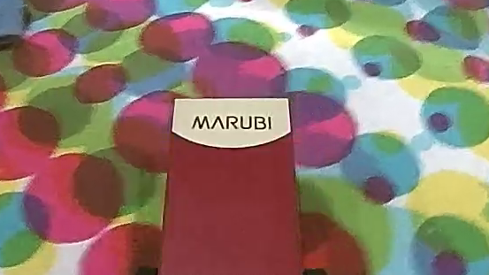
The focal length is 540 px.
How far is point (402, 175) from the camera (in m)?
0.15
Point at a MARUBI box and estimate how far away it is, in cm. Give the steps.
Position in the image: (232, 237)
Endpoints: (162, 239), (301, 239)
Size in the image = 301 - 162 = 139 px
Physical size ~ 2.8 cm
Depth = focal length * physical size / size in the image = 540 * 2.8 / 139 = 10.9 cm
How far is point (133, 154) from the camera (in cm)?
15.7
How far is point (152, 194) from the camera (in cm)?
14.8
